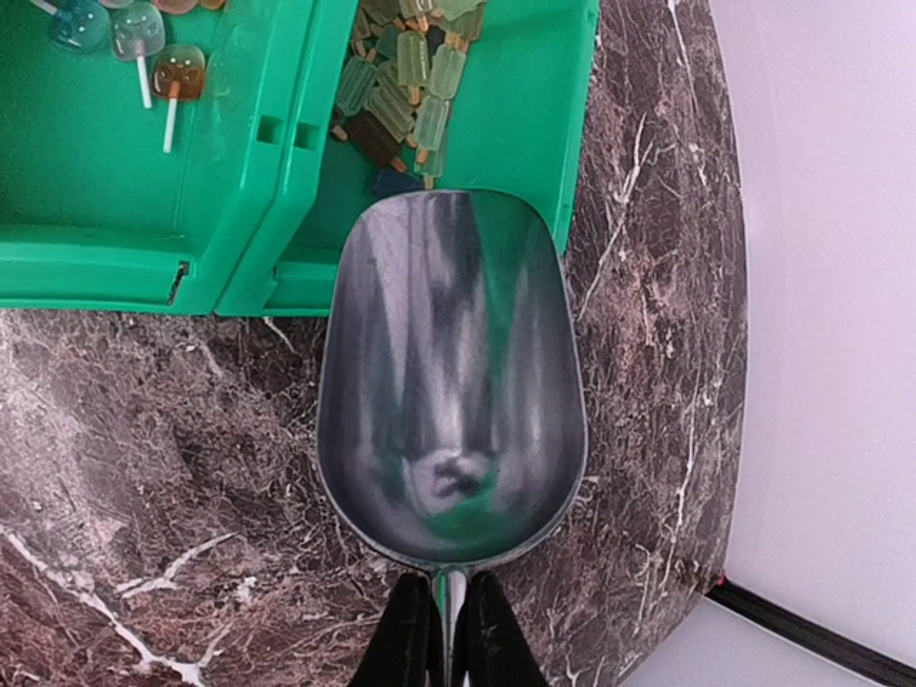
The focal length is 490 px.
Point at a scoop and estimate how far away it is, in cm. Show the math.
Pixel: (452, 440)
Edge pixels: (318, 430), (586, 430)
Size in pixels = 586 − 318 = 268 px
True size ≈ 5.7 cm
Distance from the camera = focal length × true size / size in pixels = 490 × 5.7 / 268 = 10.4 cm
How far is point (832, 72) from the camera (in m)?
0.31
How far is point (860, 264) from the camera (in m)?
0.36
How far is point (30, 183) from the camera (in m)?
0.12
